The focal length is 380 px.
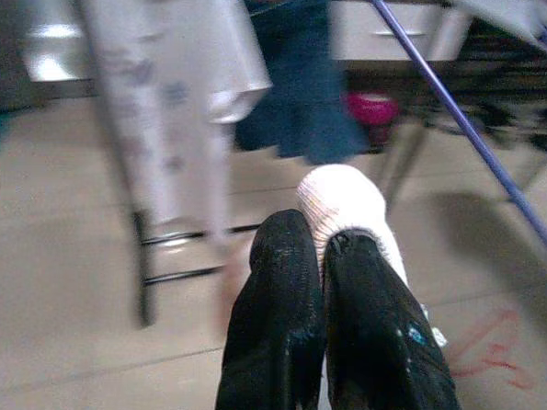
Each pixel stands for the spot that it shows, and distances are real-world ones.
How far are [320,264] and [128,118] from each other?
763mm

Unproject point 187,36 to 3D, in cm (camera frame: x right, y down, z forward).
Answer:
(-13.5, -26.5, 58.7)

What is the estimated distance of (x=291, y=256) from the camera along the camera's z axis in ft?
0.236

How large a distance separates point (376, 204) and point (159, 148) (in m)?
0.765

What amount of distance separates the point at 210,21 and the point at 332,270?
1.839 feet

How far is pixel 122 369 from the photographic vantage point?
845mm

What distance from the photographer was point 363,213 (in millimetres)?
83

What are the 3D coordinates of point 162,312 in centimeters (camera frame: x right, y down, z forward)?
(-27.2, 26.4, 92.9)

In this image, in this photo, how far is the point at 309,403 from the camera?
0.062 m

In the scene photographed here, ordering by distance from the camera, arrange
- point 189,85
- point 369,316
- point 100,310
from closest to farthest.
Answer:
point 369,316 → point 189,85 → point 100,310

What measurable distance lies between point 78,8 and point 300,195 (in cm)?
64.3

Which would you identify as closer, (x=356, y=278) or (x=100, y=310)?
(x=356, y=278)

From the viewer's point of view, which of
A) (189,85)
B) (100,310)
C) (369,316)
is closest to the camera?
(369,316)

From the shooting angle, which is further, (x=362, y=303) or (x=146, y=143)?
(x=146, y=143)

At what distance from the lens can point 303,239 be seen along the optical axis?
76mm

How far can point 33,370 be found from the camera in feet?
2.761

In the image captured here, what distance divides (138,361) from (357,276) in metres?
0.915

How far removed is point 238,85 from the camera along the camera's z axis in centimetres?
58.8

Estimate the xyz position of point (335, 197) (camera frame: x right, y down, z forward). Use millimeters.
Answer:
(15, -2, 88)

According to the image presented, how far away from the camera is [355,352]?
0.205ft

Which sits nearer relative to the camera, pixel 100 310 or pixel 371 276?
pixel 371 276

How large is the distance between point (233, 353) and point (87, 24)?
0.679 meters

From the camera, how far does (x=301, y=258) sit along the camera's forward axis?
71 millimetres
